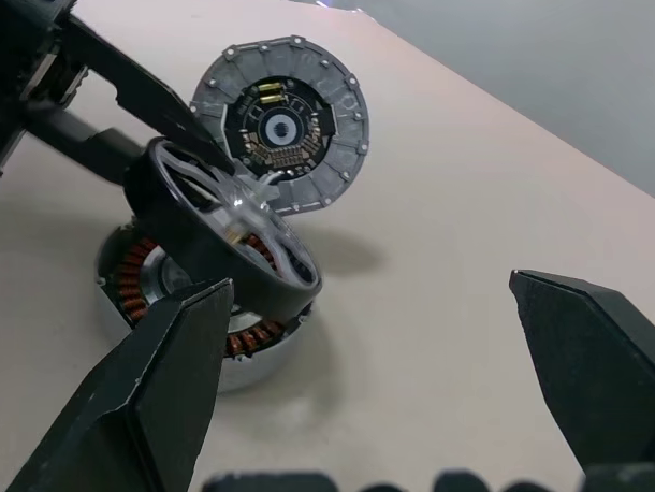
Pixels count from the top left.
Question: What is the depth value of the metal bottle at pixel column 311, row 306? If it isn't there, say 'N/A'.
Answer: N/A

Question: Depth of the spot at column 407, row 372 from the viewer?
Answer: 0.197 m

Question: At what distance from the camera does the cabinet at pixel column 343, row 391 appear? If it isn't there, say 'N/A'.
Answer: N/A

Question: What's the depth of the motor housing at pixel column 146, row 279 in this frame? If it isn't there, say 'N/A'.
Answer: 0.169 m

